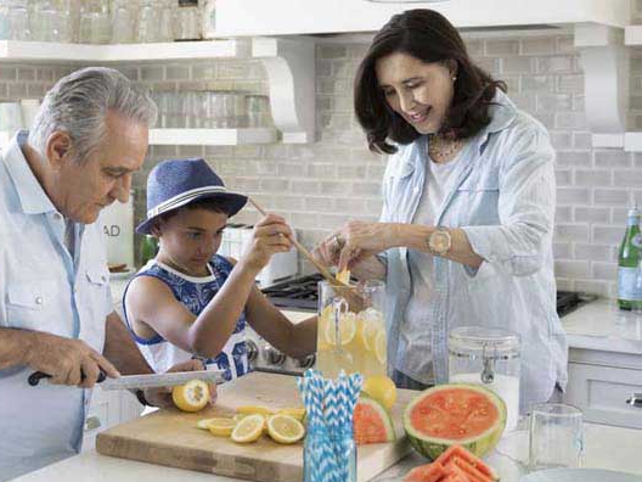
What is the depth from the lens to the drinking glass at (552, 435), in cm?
207.2
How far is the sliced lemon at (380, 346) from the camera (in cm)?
246.5
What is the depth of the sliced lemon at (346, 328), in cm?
246.7
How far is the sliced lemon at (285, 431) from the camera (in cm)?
221.1
